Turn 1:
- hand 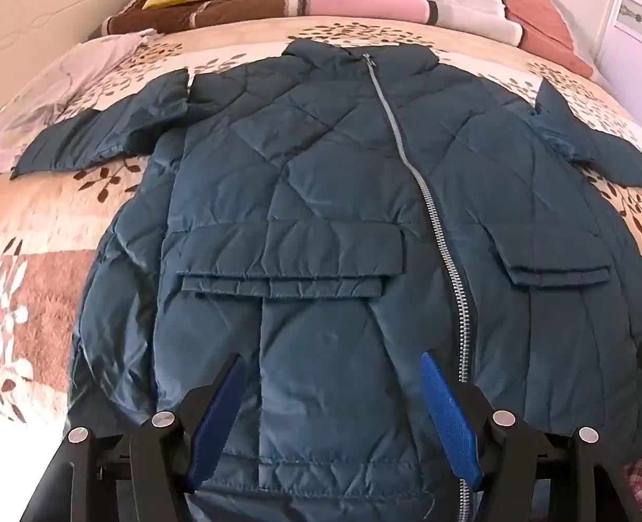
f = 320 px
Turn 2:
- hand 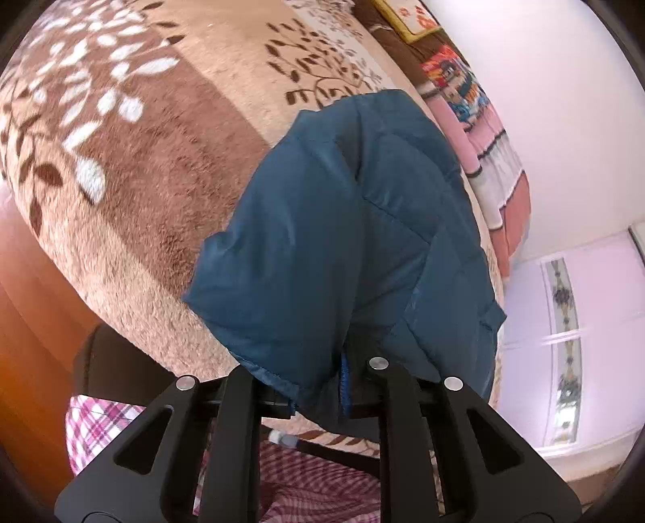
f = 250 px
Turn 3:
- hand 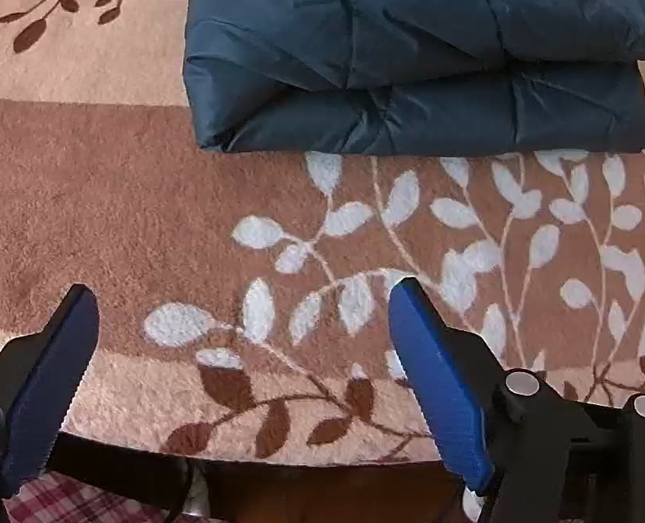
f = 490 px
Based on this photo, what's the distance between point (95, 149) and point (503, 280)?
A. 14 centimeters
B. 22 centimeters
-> B. 22 centimeters
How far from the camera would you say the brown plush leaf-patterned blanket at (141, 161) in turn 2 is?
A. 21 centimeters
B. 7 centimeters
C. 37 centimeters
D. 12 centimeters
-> D. 12 centimeters
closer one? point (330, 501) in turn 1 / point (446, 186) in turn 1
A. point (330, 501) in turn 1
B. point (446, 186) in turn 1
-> A. point (330, 501) in turn 1
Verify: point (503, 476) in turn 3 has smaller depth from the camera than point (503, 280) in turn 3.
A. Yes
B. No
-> A. Yes
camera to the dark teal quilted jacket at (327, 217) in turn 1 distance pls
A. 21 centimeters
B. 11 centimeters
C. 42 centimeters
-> A. 21 centimeters
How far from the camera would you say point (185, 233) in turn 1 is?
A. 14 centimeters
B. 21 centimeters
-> B. 21 centimeters
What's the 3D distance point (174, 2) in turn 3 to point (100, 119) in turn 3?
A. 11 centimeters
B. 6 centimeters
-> A. 11 centimeters
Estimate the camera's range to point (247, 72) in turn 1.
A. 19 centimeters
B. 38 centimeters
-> B. 38 centimeters
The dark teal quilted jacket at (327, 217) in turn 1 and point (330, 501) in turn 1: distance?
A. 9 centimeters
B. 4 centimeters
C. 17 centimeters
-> C. 17 centimeters
